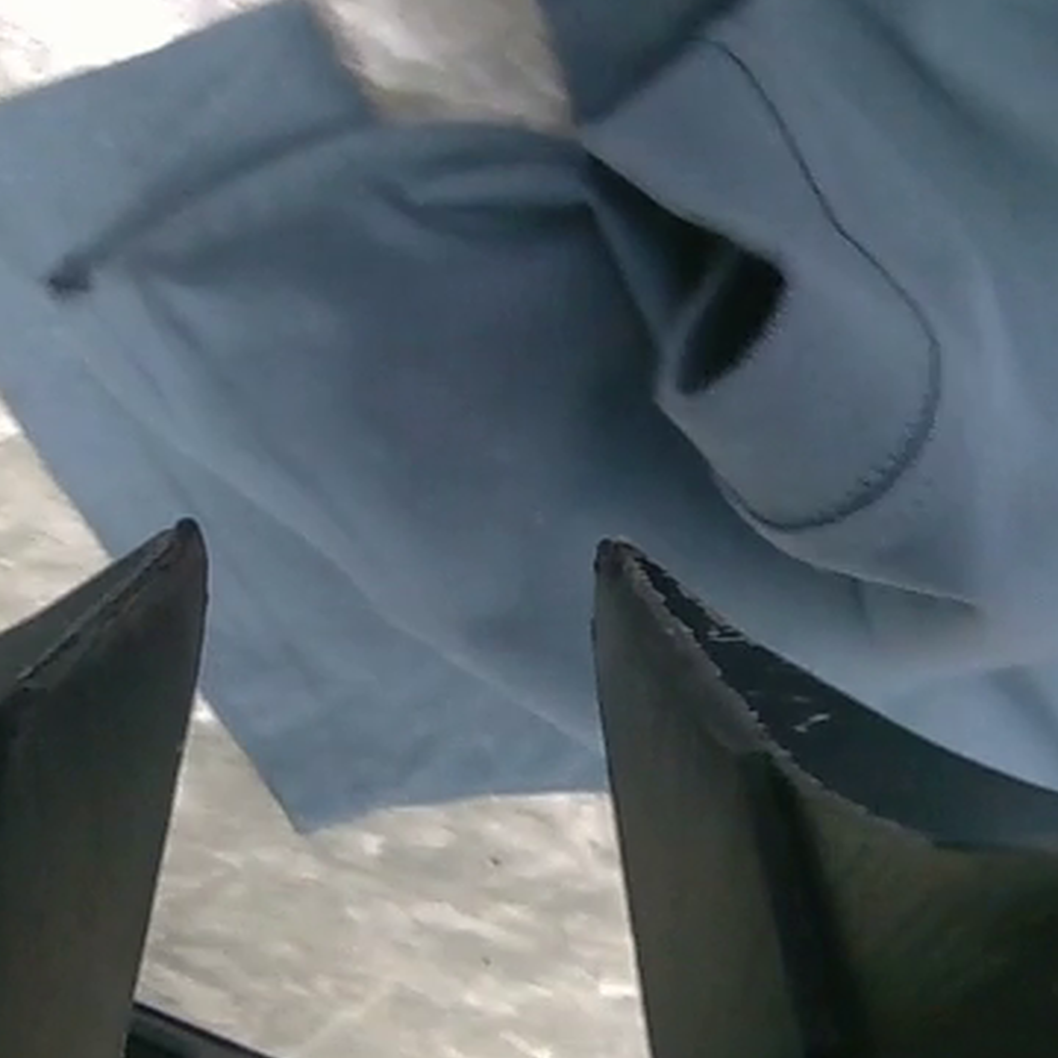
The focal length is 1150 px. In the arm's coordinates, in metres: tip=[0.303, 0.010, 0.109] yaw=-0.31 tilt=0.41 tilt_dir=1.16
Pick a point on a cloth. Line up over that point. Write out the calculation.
Cloth: at (1035, 301)
Spot straight below the gripper: (399, 302)
Offset right in the picture: about 0.093 m
Offset up in the picture: about 0.025 m
Picture right, in the arm's axes = (cos(yaw), sin(yaw)) = (cos(-0.31), sin(-0.31)) = (0.952, -0.305)
Picture up, in the arm's axes = (-sin(yaw), cos(yaw)) = (0.305, 0.952)
Move = offset right * picture right + offset up * picture up = 0.093 * (0.952, -0.305) + 0.025 * (0.305, 0.952) = (0.096, -0.005) m
Target = tip + move = (0.303, 0.010) + (0.096, -0.005) = (0.399, 0.005) m
Length of the move = sqrt(0.096^2 + (-0.005)^2) = 0.096 m
Lined up before the move (within 0.02 m)? 0.096 >= 0.02, so no
